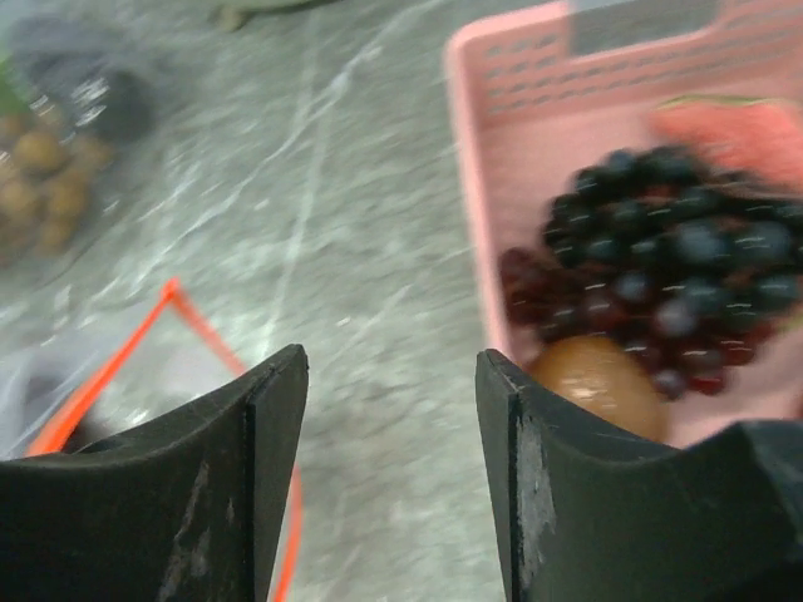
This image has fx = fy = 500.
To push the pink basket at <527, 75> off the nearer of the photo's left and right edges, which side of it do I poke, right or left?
Left
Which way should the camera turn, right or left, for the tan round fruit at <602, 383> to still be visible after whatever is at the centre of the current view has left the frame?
Right
